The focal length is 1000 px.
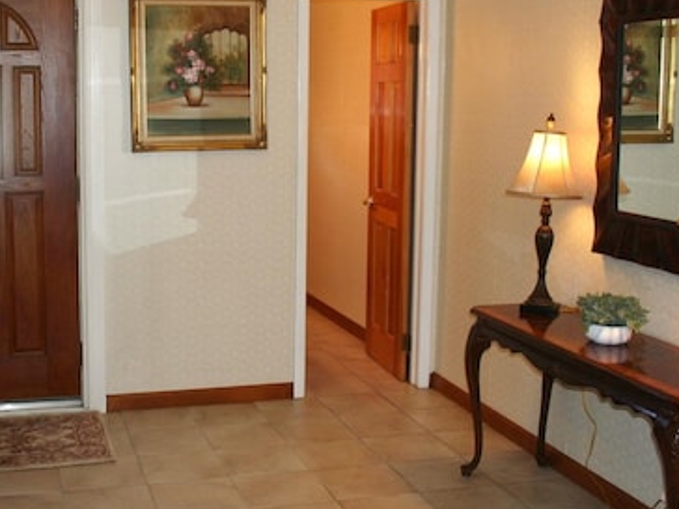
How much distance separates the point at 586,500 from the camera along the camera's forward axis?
4002 millimetres

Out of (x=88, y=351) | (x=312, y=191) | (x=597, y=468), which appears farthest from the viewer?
(x=312, y=191)

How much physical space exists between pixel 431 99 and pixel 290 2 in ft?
2.96

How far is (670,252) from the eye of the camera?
3529 millimetres

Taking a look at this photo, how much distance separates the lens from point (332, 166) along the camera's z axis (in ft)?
22.5

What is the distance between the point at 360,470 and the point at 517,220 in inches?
52.0

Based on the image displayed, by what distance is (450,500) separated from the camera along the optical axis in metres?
3.95

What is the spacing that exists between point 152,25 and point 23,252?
1.27 metres

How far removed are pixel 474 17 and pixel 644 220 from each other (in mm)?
1657

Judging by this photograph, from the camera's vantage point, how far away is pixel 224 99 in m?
4.84

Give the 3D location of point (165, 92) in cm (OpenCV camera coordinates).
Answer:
(-84, -78, 473)

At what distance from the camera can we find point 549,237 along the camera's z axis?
403 cm

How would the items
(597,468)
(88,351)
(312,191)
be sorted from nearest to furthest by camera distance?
(597,468) → (88,351) → (312,191)

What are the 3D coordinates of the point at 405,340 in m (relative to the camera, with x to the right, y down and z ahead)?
(0.36, 0.47, 5.54)

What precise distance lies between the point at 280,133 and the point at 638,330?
2.04 metres

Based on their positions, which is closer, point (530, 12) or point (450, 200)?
point (530, 12)

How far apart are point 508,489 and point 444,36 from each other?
234 cm

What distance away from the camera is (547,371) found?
3.65 metres

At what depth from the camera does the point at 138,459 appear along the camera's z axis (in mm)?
4278

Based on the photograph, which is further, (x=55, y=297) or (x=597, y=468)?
(x=55, y=297)

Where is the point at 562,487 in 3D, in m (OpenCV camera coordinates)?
(0.89, 0.94, 4.12)

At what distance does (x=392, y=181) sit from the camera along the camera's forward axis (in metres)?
5.60

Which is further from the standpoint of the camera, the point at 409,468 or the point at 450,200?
the point at 450,200
